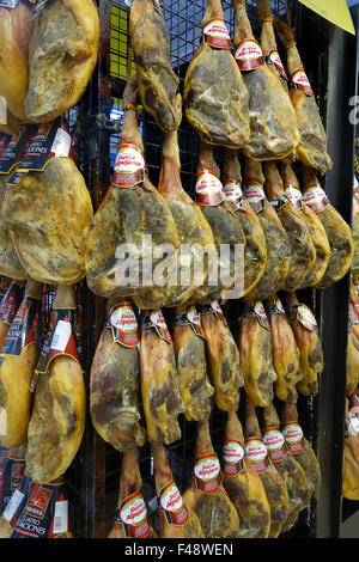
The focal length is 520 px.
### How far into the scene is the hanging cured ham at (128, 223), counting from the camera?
168.6 centimetres.

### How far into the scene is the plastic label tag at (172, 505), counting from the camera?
184.3 centimetres.

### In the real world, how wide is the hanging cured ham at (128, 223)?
26.6 centimetres.

